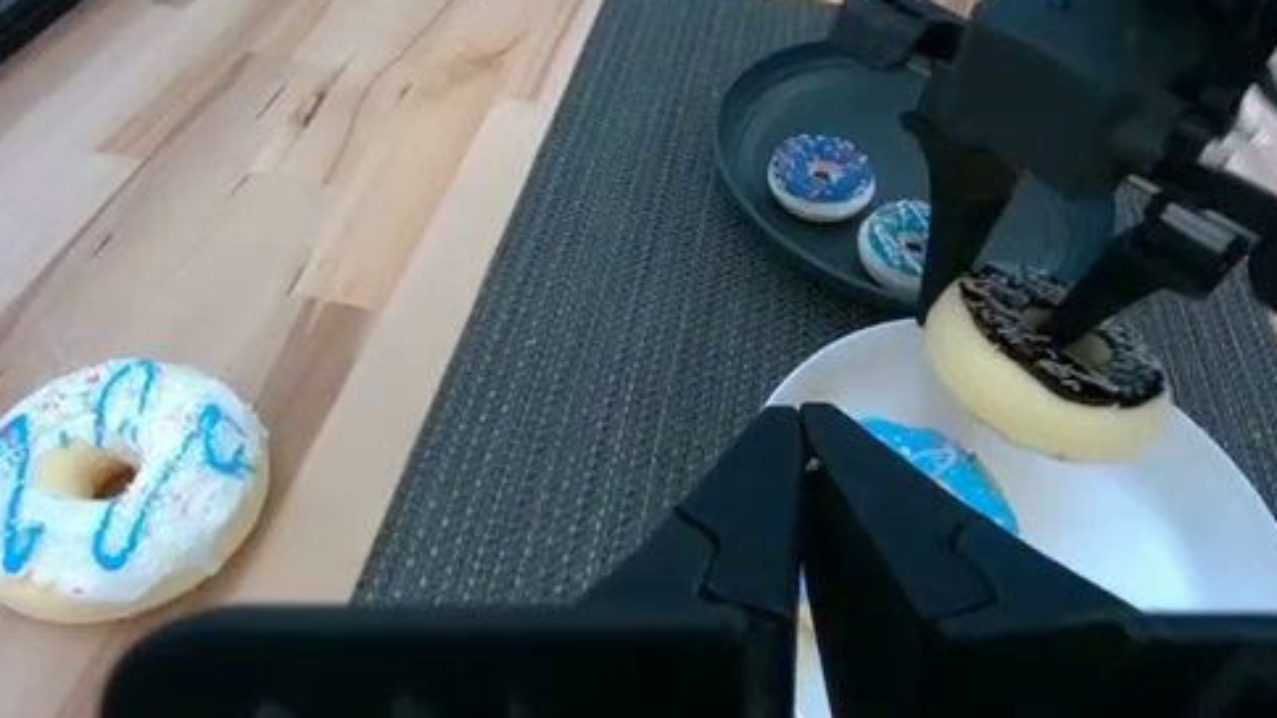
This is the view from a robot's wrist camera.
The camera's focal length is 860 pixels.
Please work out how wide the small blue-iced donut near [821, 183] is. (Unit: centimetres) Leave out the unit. 5.0
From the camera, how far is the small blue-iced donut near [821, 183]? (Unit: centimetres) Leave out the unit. 39.2
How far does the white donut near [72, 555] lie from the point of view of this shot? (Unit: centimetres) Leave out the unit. 23.3
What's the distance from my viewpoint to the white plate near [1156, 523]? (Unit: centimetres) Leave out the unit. 31.2
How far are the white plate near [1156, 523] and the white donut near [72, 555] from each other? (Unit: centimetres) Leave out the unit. 34.7
